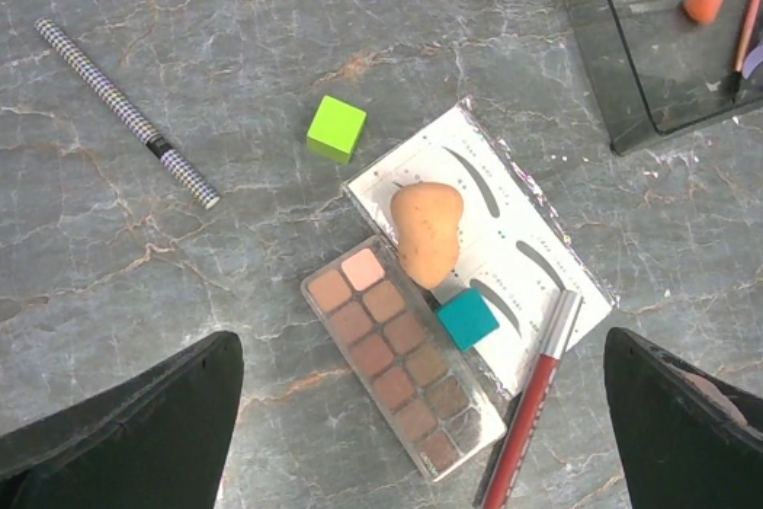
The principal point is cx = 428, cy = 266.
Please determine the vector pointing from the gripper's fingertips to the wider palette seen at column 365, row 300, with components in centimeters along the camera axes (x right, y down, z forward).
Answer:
-3.2, 0.0, 19.1
